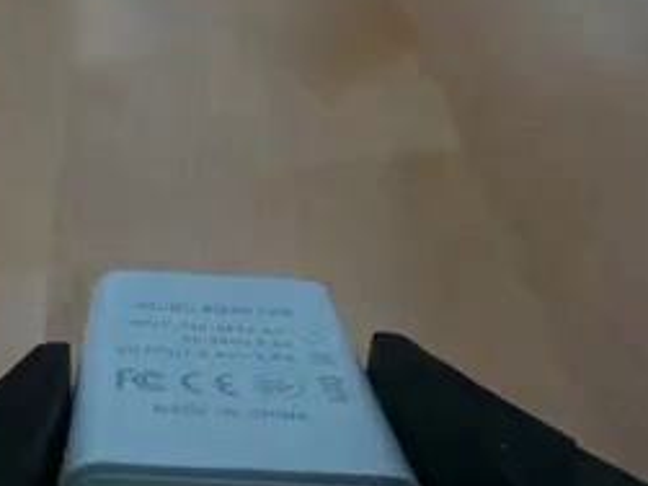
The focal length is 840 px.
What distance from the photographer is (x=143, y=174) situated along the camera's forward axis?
0.191 meters

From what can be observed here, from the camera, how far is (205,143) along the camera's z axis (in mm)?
197

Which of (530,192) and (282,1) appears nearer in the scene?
(530,192)

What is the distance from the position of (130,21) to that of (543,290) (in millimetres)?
148

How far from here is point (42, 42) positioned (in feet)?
0.791

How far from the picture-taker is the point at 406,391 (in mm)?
93

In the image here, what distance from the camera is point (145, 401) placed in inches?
3.38

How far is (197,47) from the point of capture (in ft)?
0.755

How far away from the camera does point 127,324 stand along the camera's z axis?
0.100 m

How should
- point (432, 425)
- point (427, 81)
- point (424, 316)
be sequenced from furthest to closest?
point (427, 81) → point (424, 316) → point (432, 425)

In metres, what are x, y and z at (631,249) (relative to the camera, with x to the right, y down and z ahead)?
(0.053, 0.001, 0.164)

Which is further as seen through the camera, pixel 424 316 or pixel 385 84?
pixel 385 84

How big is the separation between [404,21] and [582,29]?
4.2cm

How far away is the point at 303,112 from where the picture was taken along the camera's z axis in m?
0.203

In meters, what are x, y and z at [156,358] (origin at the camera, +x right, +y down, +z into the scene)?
(-0.019, 0.013, 0.094)

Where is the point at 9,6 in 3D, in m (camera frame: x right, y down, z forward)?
(-0.104, -0.079, 0.262)

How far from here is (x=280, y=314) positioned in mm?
109

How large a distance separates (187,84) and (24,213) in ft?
0.190

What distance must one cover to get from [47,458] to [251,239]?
0.100m

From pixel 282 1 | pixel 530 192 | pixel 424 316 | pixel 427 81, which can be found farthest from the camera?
pixel 282 1

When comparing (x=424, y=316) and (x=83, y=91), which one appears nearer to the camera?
(x=424, y=316)

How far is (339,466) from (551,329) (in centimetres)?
7.9

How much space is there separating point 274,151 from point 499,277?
0.196ft
